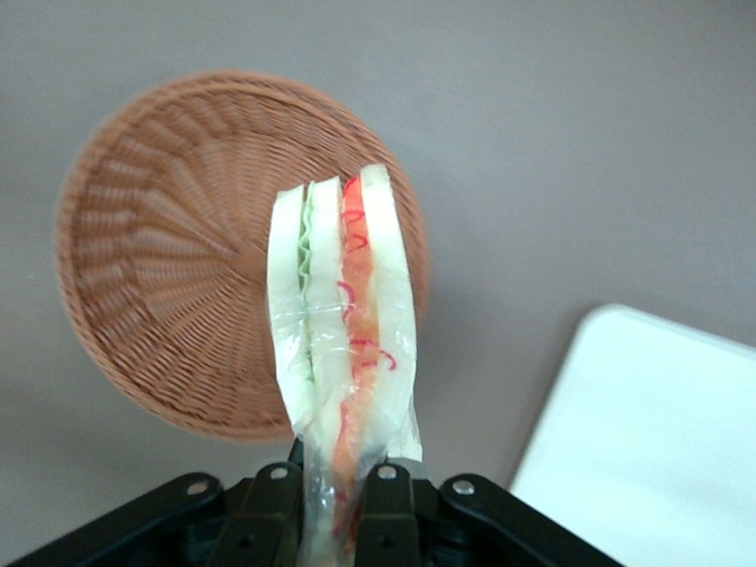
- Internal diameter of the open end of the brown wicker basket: 10 in
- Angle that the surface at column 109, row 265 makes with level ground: 56 deg
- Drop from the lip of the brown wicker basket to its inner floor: 2 in
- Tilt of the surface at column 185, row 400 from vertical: 37 deg
